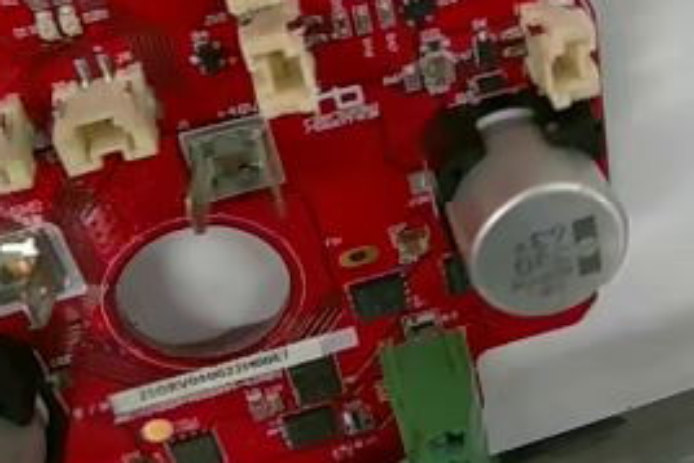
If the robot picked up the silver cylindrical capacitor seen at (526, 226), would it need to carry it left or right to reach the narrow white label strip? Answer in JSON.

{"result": "left"}

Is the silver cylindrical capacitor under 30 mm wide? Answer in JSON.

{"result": true}

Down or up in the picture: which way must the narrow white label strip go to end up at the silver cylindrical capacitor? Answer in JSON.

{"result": "up"}

